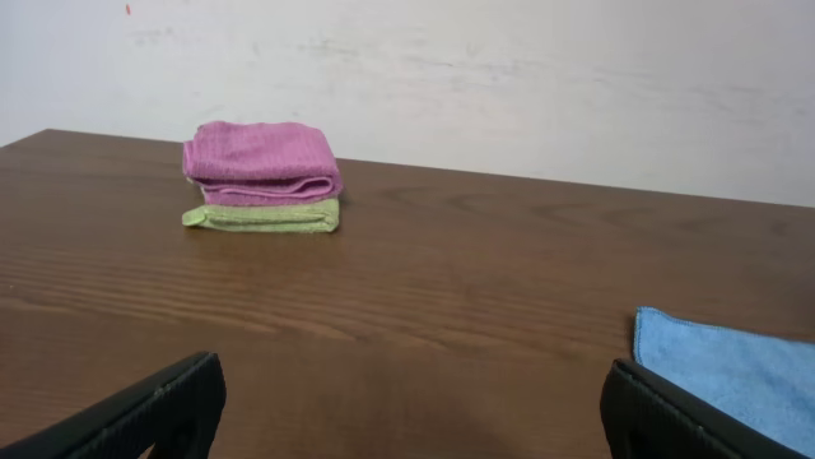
> How far off is the blue cloth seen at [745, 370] from the hand's fingertips? Roughly is fine.
~37 centimeters
